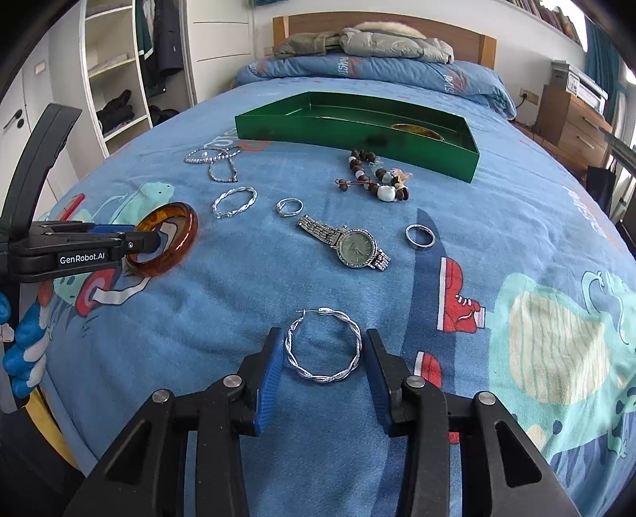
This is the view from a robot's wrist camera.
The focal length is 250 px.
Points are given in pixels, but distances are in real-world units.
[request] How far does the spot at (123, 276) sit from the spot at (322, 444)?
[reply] Best guess: 18.8cm.
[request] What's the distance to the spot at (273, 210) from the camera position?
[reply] 17.8cm from the camera.
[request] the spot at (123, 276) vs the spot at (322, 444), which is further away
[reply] The spot at (123, 276) is farther.
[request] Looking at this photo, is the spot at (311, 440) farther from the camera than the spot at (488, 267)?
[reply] no
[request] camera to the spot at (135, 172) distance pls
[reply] About 27.0cm.
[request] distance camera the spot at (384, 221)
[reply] Roughly 16.2cm.
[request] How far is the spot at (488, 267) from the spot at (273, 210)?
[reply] ~15.9cm
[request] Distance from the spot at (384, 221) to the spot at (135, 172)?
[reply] roughly 36.6cm
